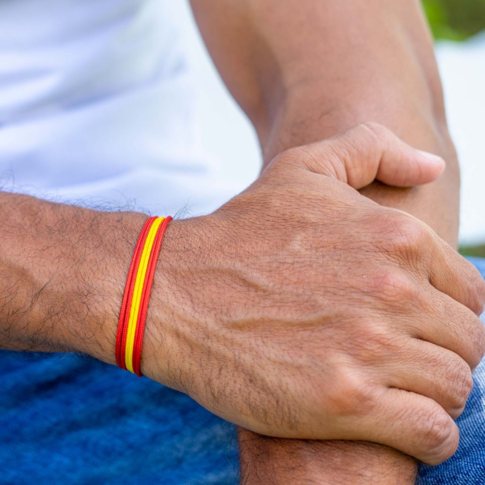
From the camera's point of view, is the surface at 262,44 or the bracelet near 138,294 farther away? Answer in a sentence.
The surface at 262,44 is the more distant one.
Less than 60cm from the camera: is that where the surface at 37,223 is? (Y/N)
Y.
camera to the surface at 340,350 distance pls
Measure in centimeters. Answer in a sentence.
The surface at 340,350 sits about 32.7cm away.
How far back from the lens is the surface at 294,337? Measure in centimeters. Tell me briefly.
Around 33.4cm.
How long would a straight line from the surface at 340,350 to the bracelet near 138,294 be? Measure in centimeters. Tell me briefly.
Straight line: 8.5cm.
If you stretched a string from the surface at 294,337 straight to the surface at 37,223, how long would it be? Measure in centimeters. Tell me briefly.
Around 12.6cm.
